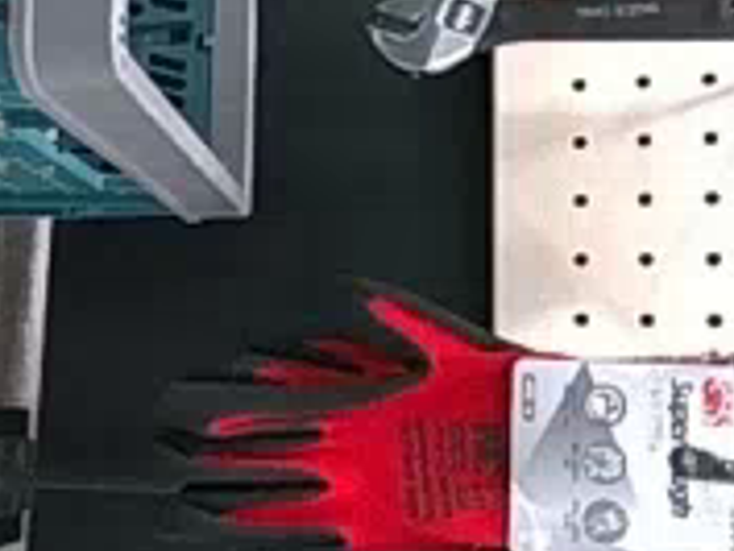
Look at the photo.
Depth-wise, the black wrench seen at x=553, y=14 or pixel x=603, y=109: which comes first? black wrench seen at x=553, y=14
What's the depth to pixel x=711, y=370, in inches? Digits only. 14.2
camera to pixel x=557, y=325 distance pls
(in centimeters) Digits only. 46.4
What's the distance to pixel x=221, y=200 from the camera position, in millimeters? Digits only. 388
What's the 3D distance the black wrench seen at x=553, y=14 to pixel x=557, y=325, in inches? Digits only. 6.0
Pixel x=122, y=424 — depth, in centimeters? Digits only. 49.5
